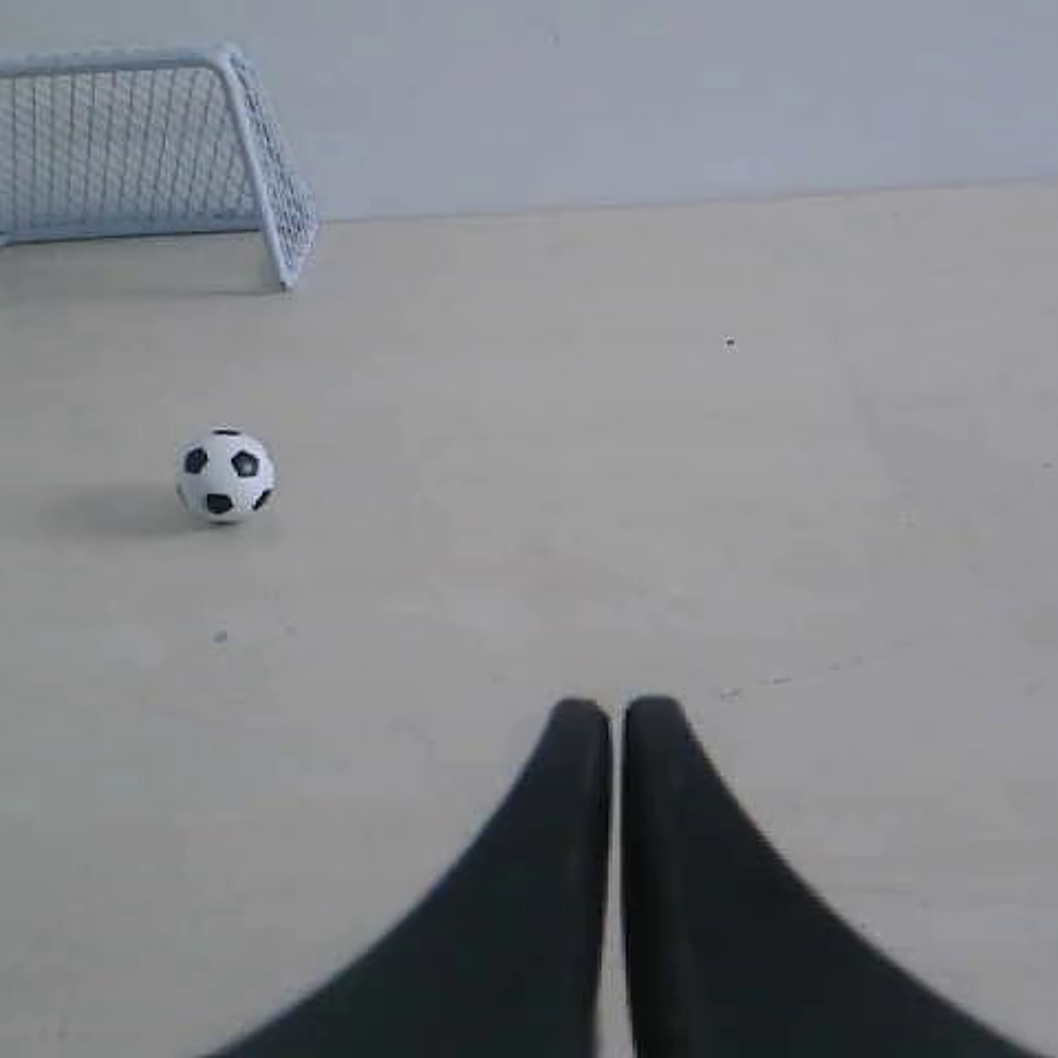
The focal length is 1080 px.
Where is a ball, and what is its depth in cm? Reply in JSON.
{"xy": [223, 468], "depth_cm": 41.2}
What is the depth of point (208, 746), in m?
0.344
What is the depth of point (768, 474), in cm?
44.2
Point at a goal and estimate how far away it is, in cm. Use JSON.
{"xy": [100, 144], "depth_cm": 62.3}
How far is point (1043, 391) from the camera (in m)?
0.481
